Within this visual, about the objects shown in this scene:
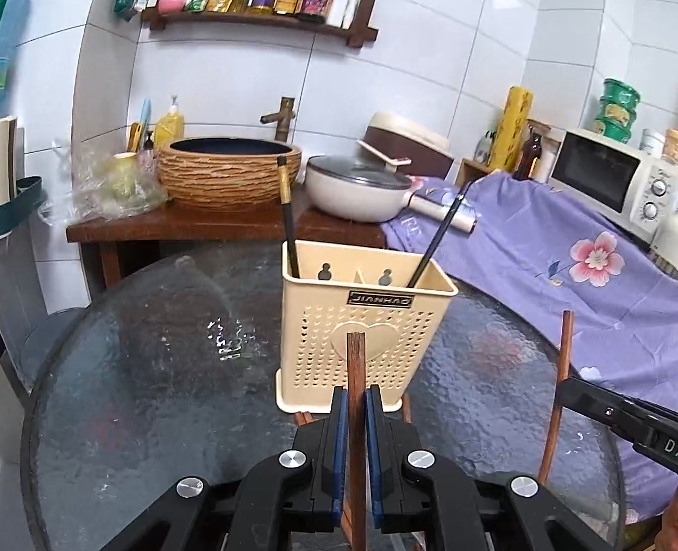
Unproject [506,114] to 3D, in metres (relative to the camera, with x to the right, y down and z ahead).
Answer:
(0.623, -0.635, 1.054)

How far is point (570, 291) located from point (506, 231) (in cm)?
28.4

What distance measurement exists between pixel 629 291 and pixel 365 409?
83.1 centimetres

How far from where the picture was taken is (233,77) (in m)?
0.924

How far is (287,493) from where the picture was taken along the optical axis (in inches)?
2.60

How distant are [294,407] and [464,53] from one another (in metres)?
1.354

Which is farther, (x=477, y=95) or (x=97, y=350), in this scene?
(x=477, y=95)

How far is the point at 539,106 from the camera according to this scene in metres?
1.055

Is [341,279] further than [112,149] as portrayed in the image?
No

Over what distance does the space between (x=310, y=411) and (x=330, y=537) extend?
13.2cm

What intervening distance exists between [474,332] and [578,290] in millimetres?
444

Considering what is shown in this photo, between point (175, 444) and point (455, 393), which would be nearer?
point (175, 444)

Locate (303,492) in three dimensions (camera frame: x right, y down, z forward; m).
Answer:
(-0.009, 0.051, 0.067)

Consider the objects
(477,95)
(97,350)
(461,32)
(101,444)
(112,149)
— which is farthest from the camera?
(477,95)

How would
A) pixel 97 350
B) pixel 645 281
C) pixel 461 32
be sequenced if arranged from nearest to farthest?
pixel 97 350 → pixel 645 281 → pixel 461 32

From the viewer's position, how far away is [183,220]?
695 mm

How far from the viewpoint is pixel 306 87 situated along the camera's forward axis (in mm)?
1004

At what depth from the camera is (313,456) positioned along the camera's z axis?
3.11 inches

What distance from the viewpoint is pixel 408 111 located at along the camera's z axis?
1129mm

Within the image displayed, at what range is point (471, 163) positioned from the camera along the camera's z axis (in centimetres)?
123.5

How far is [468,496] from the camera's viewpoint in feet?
0.189

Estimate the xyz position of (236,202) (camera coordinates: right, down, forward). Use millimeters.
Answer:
(-239, -173, 744)

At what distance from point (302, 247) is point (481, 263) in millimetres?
618
